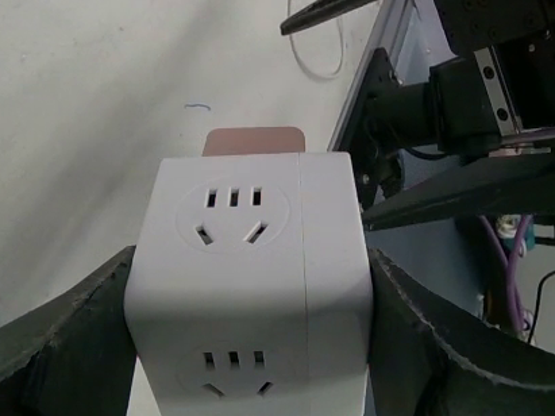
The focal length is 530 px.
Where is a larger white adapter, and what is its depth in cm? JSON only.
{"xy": [247, 301], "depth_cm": 12.0}
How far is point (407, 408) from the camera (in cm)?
8.7
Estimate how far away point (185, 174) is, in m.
0.15
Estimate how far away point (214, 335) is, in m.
0.12
